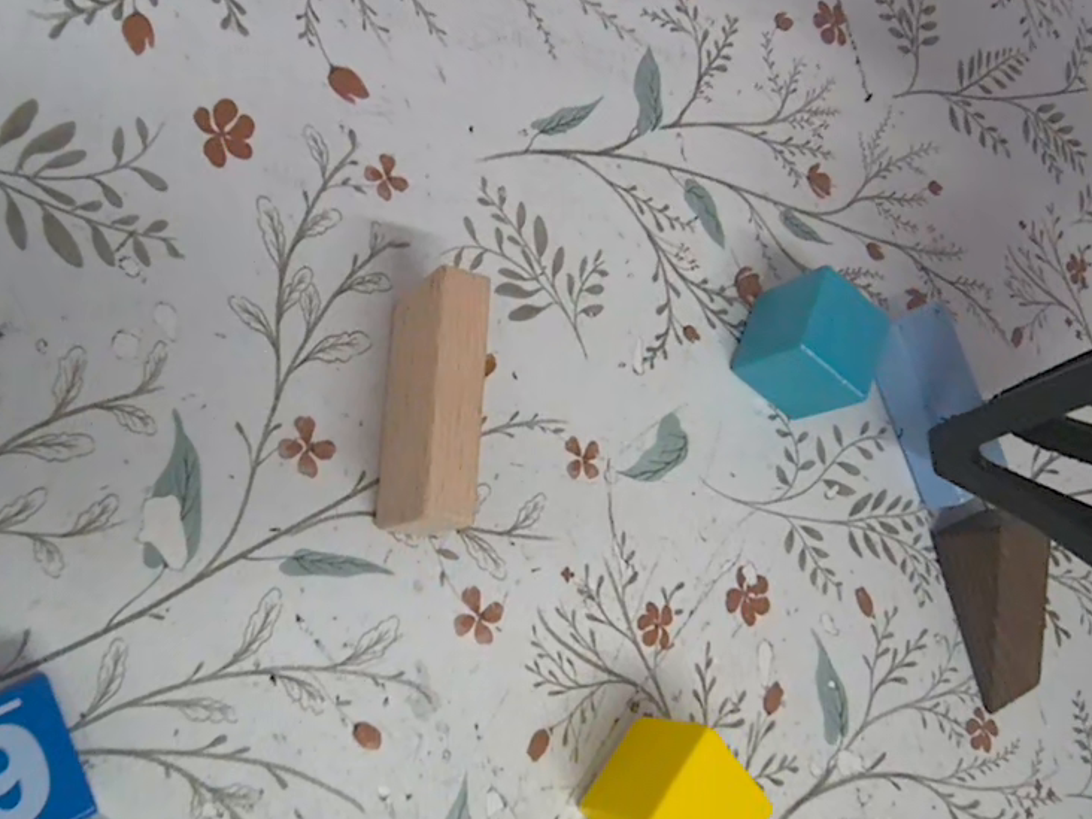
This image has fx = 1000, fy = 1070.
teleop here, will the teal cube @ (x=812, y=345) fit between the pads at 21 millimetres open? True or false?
False.
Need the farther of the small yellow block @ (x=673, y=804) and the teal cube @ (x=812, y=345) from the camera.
The teal cube.
